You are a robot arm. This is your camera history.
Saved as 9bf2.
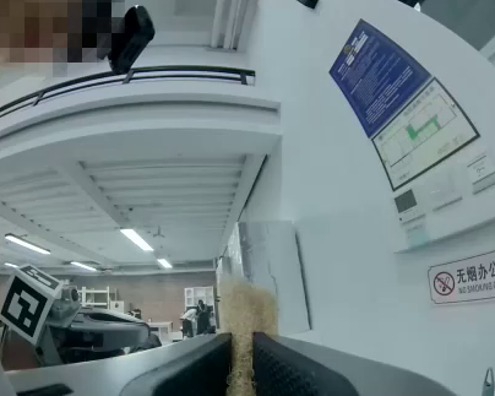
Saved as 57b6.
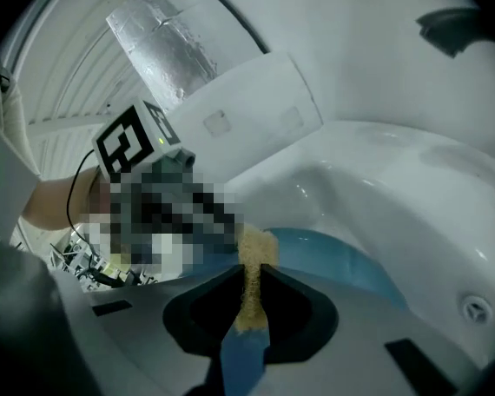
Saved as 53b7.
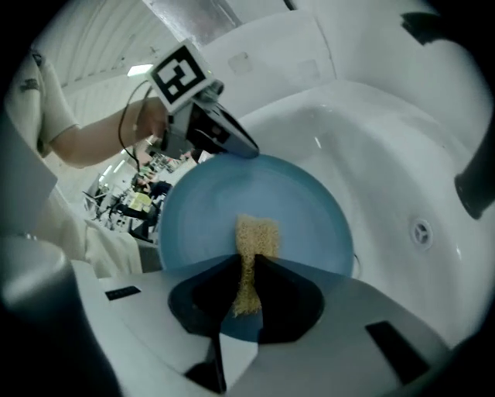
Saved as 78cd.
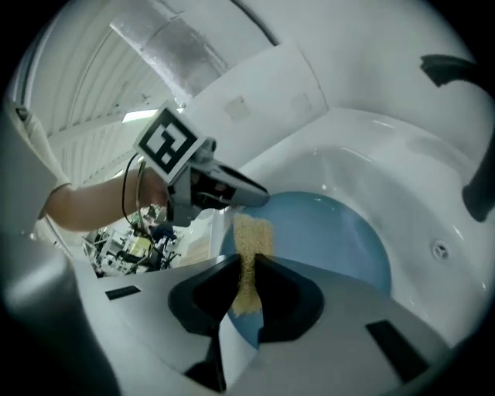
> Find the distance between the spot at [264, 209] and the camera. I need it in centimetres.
about 18.1 cm
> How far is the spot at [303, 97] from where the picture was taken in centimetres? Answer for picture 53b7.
about 20.4 cm
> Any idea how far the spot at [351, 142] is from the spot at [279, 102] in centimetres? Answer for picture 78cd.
about 22.3 cm
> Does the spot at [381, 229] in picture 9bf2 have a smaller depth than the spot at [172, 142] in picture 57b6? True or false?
false
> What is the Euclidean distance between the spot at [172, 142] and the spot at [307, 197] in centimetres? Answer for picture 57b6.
about 20.6 cm
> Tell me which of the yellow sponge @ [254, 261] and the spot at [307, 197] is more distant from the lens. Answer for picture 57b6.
the spot at [307, 197]
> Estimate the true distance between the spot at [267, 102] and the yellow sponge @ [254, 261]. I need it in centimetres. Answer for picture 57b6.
about 33.8 cm
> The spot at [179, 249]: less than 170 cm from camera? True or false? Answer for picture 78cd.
false
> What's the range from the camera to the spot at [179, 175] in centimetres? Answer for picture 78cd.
about 11.3 cm
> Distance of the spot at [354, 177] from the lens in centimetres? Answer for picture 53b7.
about 14.5 cm
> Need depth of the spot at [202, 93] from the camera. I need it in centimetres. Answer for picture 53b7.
about 11.2 cm
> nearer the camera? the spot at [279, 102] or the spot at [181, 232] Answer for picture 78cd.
the spot at [279, 102]
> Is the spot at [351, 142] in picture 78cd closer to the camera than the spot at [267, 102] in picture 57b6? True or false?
true
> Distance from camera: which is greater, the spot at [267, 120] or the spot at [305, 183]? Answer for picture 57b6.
the spot at [267, 120]
